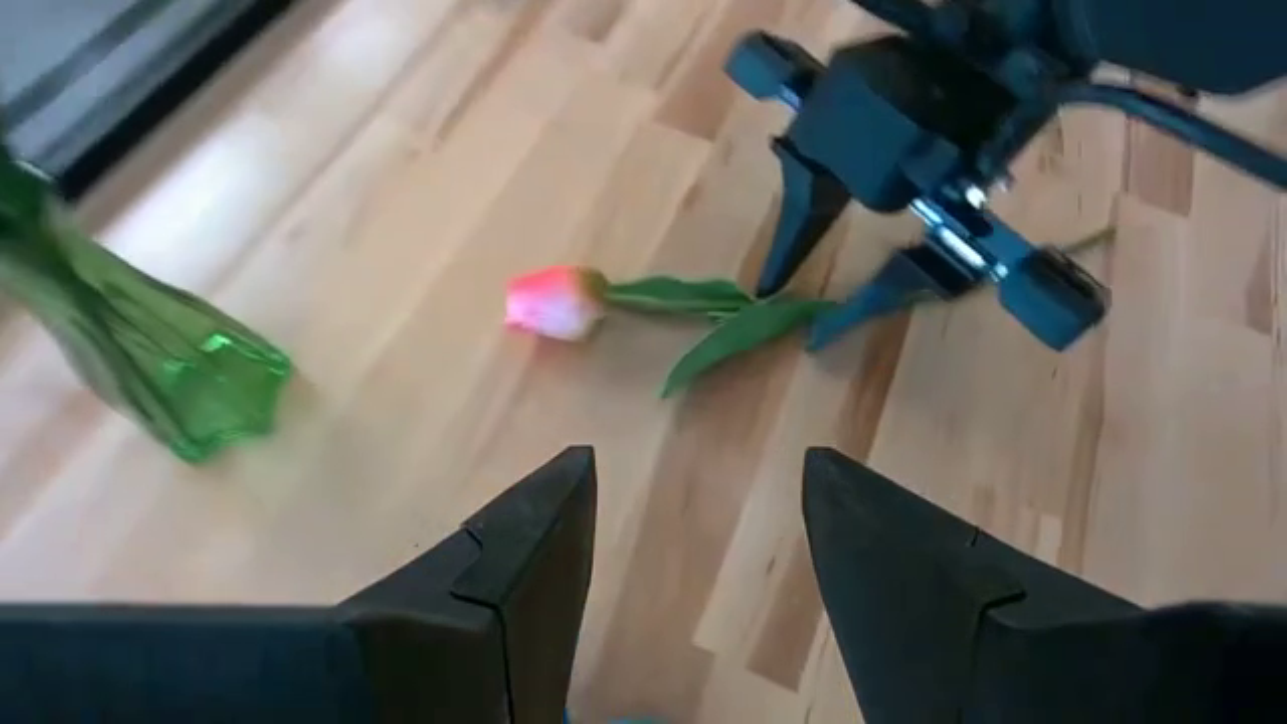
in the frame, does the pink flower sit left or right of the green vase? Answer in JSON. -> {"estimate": "right"}
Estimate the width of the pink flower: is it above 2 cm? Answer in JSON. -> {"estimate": true}
